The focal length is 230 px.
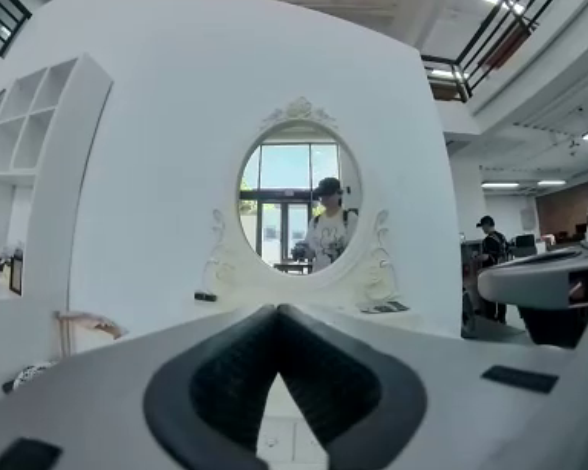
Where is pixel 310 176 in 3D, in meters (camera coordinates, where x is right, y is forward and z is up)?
(0.061, 0.833, 0.214)

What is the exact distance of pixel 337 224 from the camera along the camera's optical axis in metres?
0.82

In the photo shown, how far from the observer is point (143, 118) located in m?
0.84

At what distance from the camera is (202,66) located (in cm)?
85.0

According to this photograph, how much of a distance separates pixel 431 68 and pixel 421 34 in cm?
185.4

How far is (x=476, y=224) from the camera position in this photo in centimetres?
357.7

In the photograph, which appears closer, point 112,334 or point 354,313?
point 354,313

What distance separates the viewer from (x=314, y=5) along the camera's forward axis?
3.34m

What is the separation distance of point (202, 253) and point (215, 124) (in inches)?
20.22

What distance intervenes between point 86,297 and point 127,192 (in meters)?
0.52

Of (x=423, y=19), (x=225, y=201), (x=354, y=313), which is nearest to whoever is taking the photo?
(x=354, y=313)

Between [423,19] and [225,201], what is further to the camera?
[423,19]

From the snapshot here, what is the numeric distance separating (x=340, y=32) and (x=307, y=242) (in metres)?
1.04

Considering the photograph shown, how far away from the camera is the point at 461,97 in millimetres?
2527

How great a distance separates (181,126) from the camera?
0.83 metres

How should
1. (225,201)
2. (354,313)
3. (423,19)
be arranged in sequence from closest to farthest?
1. (354,313)
2. (225,201)
3. (423,19)

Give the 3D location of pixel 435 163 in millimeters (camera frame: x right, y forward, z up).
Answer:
(589, 842, 274)

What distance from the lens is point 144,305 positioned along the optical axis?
0.80 metres

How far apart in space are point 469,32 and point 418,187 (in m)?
5.88

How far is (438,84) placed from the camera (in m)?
2.63

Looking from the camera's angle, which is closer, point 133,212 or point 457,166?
point 133,212

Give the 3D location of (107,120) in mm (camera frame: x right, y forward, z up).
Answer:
(-936, 849, 537)

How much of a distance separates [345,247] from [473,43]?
3790 millimetres
